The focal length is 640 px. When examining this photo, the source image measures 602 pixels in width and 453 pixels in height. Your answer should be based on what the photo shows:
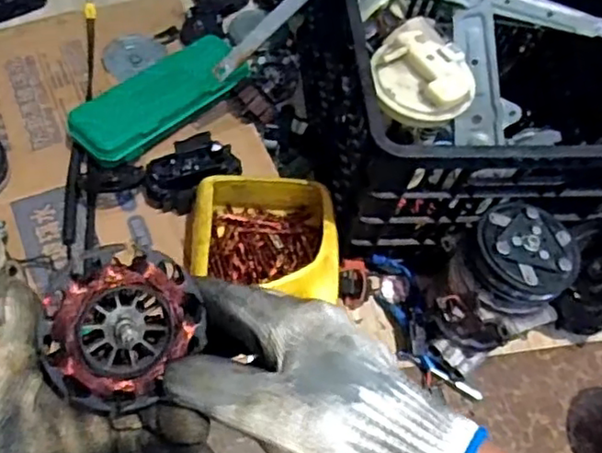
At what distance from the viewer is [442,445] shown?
0.267 meters

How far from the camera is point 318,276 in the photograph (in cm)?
77.1

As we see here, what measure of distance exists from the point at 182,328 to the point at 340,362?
0.261ft

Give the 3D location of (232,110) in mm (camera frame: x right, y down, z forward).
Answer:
(-104, -176, 973)

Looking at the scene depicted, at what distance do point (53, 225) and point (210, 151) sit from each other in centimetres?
23.8

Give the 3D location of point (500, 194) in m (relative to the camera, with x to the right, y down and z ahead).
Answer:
(0.220, -0.035, 0.728)

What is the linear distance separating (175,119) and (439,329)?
0.465 m

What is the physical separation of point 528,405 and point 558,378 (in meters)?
0.059

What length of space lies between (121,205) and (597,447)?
0.694 meters

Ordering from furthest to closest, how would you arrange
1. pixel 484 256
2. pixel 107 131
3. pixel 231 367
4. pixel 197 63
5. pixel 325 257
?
pixel 197 63 → pixel 107 131 → pixel 325 257 → pixel 484 256 → pixel 231 367

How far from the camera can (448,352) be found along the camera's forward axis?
0.809 meters

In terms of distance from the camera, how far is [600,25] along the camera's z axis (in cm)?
78.0

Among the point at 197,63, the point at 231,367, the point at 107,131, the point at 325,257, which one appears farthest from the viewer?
the point at 197,63

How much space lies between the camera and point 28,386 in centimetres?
28.0

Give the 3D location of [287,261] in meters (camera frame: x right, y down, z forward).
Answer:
(-0.019, 0.045, 0.834)

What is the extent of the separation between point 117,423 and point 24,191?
65.2 cm

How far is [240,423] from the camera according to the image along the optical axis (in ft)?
0.900

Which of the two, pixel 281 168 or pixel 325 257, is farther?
pixel 281 168

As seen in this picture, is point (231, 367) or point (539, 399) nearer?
point (231, 367)

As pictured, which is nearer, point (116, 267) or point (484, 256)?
point (116, 267)

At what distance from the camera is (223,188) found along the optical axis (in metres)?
0.827

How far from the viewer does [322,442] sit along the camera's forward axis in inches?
10.33

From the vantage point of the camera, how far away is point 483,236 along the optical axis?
708 mm
